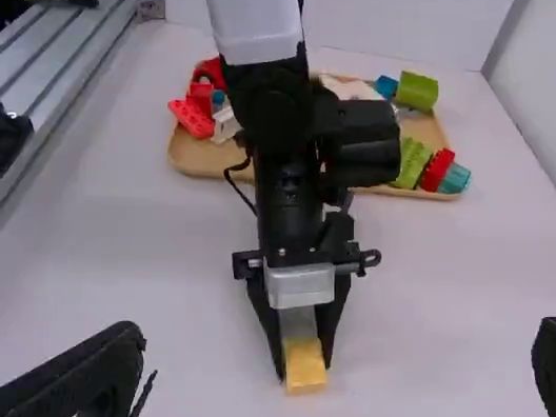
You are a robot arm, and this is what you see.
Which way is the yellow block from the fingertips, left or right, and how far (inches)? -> 1.1 inches to the left
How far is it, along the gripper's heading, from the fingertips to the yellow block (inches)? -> about 6.6 inches
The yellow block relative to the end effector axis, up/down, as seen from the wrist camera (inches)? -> 7.8 inches down
